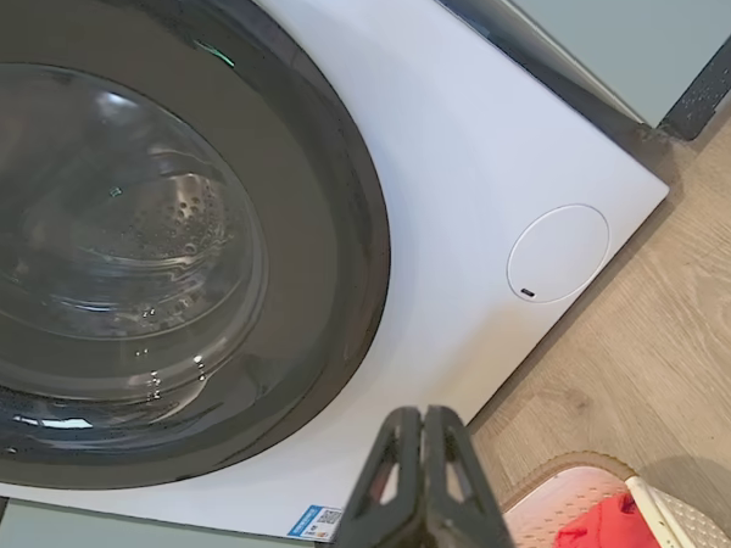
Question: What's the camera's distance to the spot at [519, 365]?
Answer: roughly 0.71 m

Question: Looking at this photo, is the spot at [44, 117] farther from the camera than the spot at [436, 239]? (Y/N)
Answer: N

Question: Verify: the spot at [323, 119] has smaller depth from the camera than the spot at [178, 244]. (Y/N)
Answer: Y

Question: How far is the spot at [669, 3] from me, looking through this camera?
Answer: roughly 0.50 m

